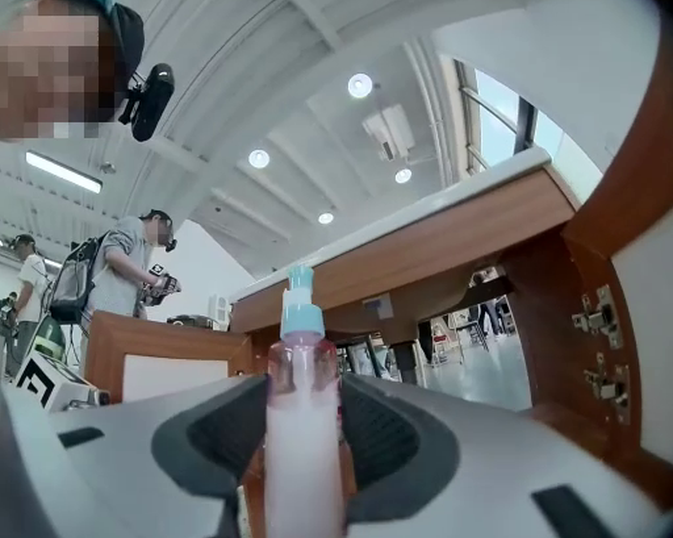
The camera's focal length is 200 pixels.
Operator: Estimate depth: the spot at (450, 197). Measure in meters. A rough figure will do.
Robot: About 0.2 m
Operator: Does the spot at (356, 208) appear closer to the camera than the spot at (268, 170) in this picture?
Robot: No
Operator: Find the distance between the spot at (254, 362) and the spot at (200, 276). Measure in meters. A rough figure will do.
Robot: About 3.8 m
